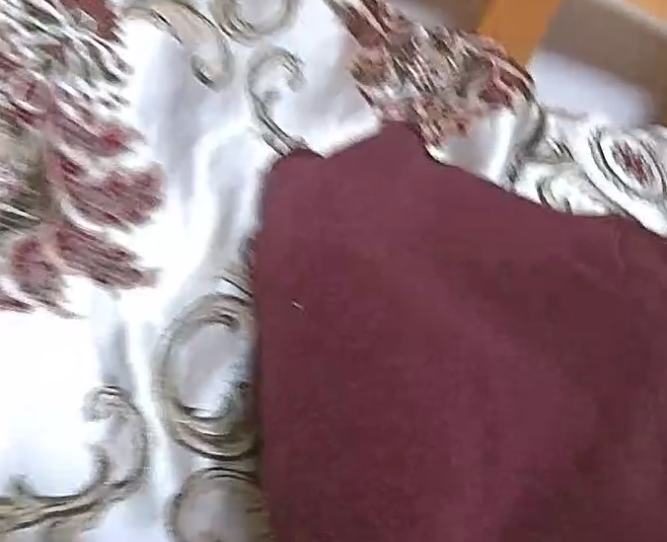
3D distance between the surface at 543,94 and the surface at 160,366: 39.2 centimetres.
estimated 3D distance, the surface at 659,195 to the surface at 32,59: 36.8 centimetres.
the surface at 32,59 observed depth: 29.7 centimetres.
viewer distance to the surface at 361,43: 44.3 centimetres.
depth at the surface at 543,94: 54.1 centimetres.
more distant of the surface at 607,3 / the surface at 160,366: The surface at 607,3.
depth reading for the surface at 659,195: 44.2 centimetres.
